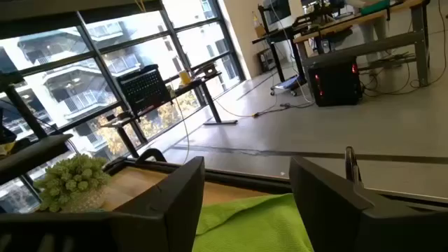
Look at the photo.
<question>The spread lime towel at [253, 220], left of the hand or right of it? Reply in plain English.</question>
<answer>Right, no doubt.</answer>
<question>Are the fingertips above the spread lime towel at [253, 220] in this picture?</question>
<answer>Yes.</answer>
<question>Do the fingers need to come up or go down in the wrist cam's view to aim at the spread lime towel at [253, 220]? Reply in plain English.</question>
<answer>Shift down.</answer>
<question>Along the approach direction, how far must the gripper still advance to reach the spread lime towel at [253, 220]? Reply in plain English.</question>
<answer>The spread lime towel at [253, 220]: 15.5 centimetres.</answer>
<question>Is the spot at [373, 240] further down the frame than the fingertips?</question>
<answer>Yes.</answer>
